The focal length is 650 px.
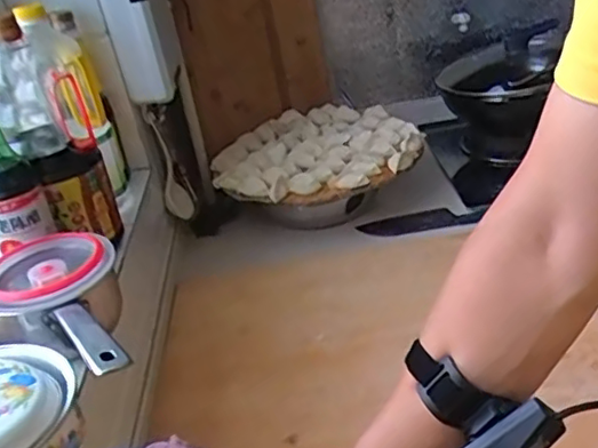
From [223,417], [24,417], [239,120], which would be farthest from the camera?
[239,120]

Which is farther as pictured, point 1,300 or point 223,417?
point 223,417

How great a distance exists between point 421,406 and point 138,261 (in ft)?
2.60

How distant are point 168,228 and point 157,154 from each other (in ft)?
0.47

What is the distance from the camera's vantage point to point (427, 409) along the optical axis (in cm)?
44.2

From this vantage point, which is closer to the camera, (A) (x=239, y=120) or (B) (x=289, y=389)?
(B) (x=289, y=389)

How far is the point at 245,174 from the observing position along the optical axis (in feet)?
3.70

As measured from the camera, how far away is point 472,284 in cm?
43.0

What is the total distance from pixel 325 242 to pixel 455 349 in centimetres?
72.4

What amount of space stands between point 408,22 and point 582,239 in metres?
1.16

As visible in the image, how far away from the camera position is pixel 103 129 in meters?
0.93

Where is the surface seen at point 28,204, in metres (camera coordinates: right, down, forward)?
(-0.299, -0.022, 0.747)

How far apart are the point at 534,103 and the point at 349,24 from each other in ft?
1.49

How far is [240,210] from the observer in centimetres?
132.8

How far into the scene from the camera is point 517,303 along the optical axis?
1.375 ft

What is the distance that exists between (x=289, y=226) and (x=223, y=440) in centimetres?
53.4

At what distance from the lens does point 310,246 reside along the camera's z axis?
1.15 m

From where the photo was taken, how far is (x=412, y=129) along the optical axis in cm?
119.4

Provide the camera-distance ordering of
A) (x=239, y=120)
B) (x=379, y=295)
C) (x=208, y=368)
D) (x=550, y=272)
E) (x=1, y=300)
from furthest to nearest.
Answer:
(x=239, y=120) → (x=379, y=295) → (x=208, y=368) → (x=1, y=300) → (x=550, y=272)

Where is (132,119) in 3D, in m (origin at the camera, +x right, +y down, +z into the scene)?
(-0.273, -0.172, 1.098)

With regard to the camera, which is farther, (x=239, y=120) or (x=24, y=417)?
(x=239, y=120)

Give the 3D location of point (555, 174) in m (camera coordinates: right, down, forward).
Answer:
(0.160, -0.031, 0.395)

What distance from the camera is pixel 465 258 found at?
1.429ft
